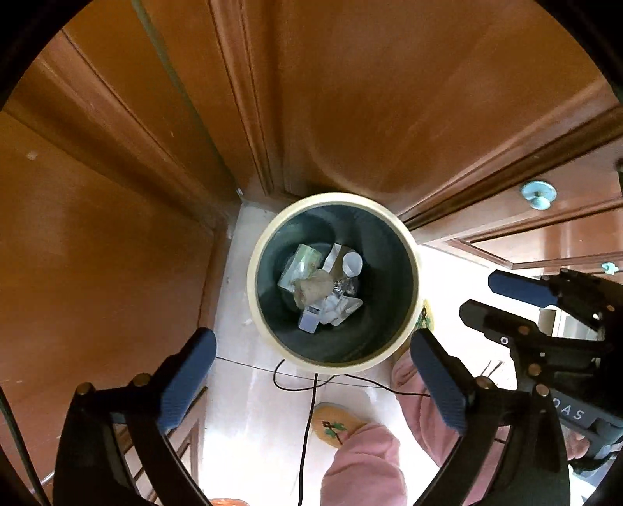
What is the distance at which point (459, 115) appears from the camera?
0.12 metres

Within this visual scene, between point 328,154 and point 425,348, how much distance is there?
0.22 m

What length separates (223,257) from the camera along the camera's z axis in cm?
44.4

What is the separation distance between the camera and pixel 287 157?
0.28 meters

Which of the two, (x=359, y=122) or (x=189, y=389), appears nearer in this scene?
(x=189, y=389)

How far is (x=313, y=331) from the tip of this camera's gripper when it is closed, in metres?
0.33

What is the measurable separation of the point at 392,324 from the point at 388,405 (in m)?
0.34

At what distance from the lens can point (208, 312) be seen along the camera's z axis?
414 millimetres

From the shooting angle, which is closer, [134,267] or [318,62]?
[318,62]

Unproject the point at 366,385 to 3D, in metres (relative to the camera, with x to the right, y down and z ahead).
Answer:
(0.141, 0.300, 0.524)

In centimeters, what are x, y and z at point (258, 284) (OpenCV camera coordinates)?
(-7.0, 2.8, 32.4)

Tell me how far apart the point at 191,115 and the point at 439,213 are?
324mm

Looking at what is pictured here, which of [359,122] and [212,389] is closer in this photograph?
[359,122]

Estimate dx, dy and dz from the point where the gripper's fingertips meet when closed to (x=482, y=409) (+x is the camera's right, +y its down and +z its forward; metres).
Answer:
(0.057, 0.013, -0.078)

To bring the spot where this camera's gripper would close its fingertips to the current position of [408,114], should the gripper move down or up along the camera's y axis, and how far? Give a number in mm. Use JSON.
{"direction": "up", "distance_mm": 149}

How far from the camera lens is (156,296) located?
8.88 inches

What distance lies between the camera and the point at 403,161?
214mm

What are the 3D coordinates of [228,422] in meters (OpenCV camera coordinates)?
(-0.206, 0.402, 0.486)

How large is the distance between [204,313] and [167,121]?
0.33 m

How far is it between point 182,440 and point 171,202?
39.0 centimetres

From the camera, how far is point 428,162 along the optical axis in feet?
0.65

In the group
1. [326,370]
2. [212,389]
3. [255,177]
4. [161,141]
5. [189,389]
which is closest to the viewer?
[189,389]

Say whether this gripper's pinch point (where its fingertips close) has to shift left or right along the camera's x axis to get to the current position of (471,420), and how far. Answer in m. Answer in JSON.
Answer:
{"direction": "right", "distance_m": 0.052}

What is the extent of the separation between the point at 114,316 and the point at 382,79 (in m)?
0.28

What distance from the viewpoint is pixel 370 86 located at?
0.431 ft

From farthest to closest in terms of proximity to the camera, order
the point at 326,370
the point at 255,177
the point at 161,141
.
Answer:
1. the point at 255,177
2. the point at 326,370
3. the point at 161,141

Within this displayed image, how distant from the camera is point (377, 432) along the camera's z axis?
0.41m
